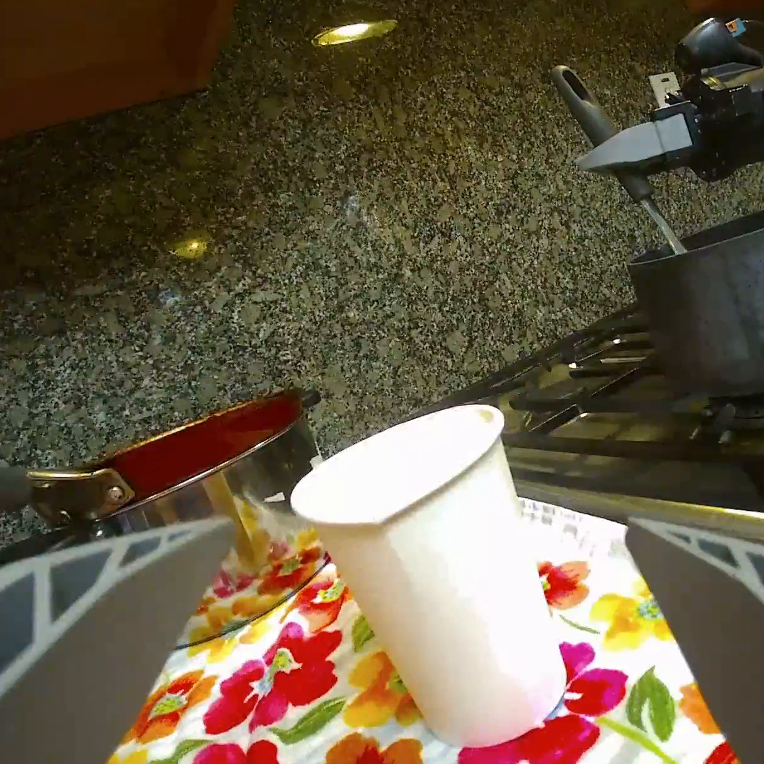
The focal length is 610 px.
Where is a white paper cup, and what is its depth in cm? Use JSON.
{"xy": [414, 509], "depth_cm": 18.2}
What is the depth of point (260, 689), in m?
0.301
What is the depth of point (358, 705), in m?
0.263
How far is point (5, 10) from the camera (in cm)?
38.4
